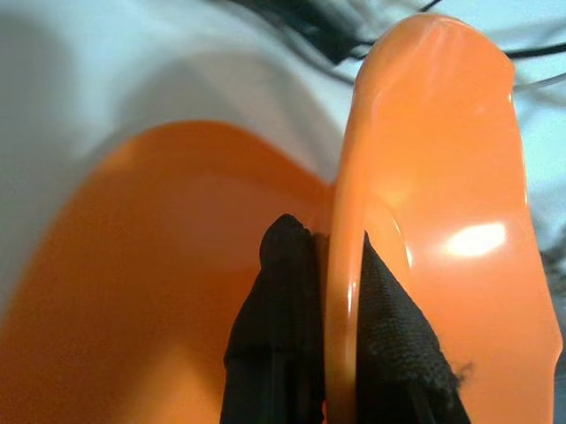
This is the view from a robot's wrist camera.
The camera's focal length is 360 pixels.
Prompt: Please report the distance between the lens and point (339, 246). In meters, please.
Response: 0.062

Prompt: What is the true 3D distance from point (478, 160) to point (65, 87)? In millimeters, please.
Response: 198

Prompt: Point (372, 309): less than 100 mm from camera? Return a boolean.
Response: True

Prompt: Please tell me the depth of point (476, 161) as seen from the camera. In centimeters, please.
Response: 17.9

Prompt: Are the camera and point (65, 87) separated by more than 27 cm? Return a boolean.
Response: False

